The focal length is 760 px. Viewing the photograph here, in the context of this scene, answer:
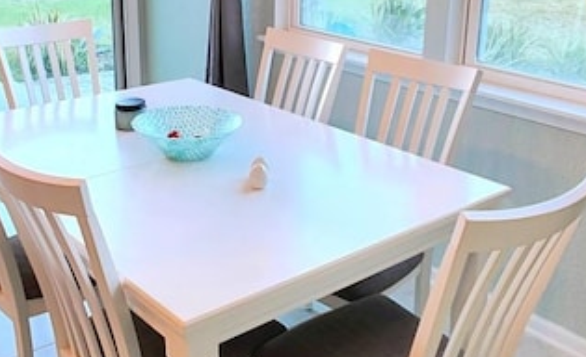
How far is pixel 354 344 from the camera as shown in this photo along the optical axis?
1.73 meters

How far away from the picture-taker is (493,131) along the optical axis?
2567 mm

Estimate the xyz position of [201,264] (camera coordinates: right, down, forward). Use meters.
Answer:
(-0.18, 0.17, 1.52)

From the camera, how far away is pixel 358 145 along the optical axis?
86.8 inches

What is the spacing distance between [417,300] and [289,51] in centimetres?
97

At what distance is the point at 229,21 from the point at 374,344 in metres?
2.02

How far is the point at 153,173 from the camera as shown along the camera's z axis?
196cm

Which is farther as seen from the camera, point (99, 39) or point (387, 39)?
point (99, 39)

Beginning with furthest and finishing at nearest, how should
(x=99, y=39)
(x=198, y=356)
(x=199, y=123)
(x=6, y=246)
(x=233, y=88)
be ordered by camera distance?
(x=99, y=39) → (x=233, y=88) → (x=199, y=123) → (x=6, y=246) → (x=198, y=356)

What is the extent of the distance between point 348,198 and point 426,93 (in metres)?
0.59

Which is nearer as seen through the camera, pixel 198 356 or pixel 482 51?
pixel 198 356

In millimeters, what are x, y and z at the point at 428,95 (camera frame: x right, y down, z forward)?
(402, -248, 2272)

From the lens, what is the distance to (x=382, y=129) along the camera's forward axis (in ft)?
7.83

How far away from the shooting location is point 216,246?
159 centimetres

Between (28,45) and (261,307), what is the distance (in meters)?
1.68

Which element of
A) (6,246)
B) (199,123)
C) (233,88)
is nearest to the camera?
(6,246)

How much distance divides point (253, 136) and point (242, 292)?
2.98 ft

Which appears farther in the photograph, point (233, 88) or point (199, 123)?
point (233, 88)

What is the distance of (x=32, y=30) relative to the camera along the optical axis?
269 cm

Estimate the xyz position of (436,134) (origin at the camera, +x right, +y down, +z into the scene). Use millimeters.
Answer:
(419, -130, 2252)

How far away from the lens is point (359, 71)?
116 inches

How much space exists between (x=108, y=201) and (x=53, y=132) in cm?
56

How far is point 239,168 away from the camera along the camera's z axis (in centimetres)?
201
